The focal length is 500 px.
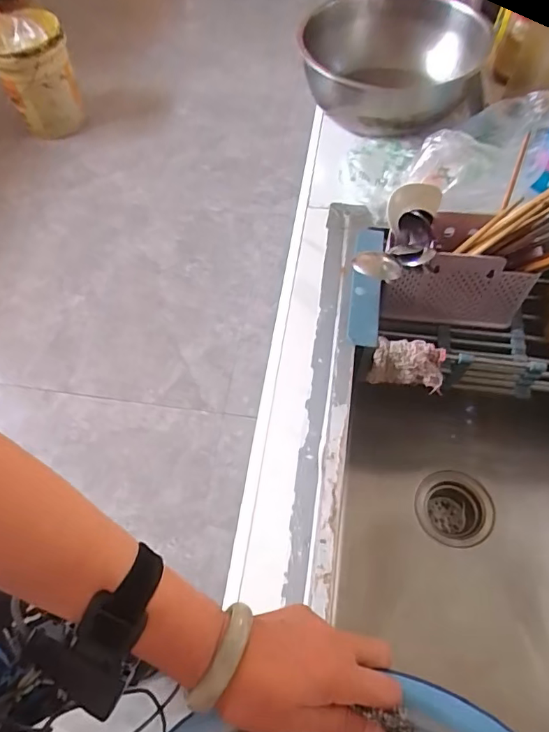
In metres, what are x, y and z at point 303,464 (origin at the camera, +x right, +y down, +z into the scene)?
(0.032, 0.109, 0.553)

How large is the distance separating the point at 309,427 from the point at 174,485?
88.2cm

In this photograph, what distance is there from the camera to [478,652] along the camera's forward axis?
0.607 metres

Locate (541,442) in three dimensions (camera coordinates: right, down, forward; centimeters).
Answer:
(45.3, 13.0, 86.6)

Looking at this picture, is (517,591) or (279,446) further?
(517,591)

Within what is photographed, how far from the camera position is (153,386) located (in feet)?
5.103

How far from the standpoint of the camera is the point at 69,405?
57.93 inches

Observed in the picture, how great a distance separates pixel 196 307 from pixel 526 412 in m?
1.070

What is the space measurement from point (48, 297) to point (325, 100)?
4.631 ft

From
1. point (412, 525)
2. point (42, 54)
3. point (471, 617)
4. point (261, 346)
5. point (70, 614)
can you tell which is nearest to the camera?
point (70, 614)

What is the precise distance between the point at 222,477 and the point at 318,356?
0.811 m

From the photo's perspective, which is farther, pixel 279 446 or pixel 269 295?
pixel 269 295

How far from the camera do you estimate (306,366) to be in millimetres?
607

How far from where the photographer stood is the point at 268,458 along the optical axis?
1.860ft

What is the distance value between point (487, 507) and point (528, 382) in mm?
199

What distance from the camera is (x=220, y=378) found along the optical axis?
59.48 inches

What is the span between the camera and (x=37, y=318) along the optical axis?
163.8cm

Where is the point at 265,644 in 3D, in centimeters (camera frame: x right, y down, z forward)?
(-0.6, 18.0, 32.0)

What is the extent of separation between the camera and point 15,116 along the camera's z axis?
7.134 ft

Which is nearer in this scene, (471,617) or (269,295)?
(471,617)

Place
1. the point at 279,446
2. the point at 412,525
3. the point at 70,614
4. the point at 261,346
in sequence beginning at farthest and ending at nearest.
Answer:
the point at 261,346, the point at 412,525, the point at 279,446, the point at 70,614

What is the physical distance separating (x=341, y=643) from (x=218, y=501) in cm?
101.3

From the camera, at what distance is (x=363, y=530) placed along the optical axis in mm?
708
